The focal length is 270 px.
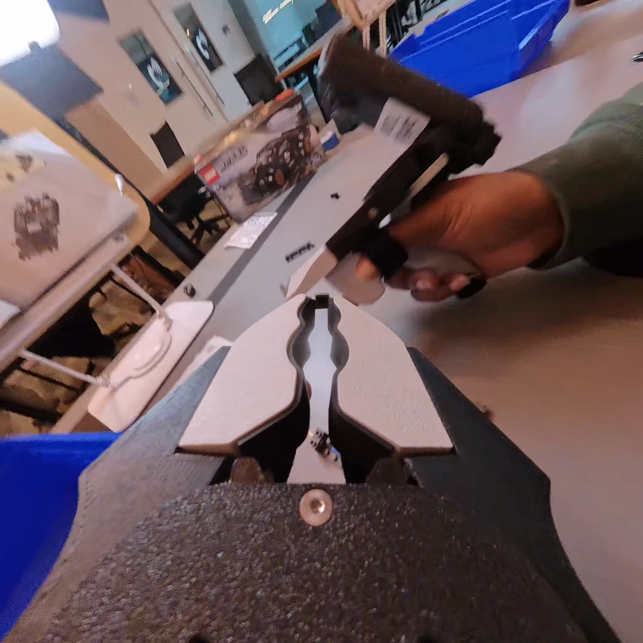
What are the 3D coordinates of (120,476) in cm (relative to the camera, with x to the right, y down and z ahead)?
(-4.2, 3.2, 5.6)

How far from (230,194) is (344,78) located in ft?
1.641

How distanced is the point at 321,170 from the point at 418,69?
247mm

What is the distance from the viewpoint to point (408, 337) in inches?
9.65

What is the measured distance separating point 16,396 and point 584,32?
2544mm

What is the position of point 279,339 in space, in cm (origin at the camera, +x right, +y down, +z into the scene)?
(-1.5, 0.7, 9.7)

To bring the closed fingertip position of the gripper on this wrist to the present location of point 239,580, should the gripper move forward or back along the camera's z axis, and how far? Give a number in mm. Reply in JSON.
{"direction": "back", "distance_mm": 103}

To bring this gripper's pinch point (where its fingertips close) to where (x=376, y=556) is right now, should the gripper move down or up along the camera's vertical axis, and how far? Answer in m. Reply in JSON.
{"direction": "down", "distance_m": 0.047}

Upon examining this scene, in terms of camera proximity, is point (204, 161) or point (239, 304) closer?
point (239, 304)

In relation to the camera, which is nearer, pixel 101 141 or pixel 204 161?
pixel 204 161

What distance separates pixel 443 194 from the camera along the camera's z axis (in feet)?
0.560

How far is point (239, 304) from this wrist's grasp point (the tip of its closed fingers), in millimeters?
307

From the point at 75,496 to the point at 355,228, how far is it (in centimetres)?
44.2

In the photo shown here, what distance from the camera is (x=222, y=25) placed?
4.467 m

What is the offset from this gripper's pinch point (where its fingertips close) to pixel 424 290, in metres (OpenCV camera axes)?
(0.082, -0.015, 0.067)

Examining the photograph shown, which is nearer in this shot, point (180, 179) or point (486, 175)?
point (486, 175)

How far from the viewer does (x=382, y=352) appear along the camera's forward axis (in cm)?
9.2

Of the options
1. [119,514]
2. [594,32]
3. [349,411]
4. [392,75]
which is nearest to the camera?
[119,514]

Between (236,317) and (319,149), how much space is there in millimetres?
455

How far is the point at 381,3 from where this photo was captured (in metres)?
0.831

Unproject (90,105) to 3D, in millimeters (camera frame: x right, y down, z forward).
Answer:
(-2981, -2786, 3488)

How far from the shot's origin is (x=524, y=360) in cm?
19.0

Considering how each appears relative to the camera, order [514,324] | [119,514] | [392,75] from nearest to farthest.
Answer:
[119,514], [392,75], [514,324]

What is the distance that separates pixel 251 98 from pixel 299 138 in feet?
12.409

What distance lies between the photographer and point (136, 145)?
389.9 cm

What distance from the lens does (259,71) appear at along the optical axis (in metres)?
3.242

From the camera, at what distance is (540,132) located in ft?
1.086
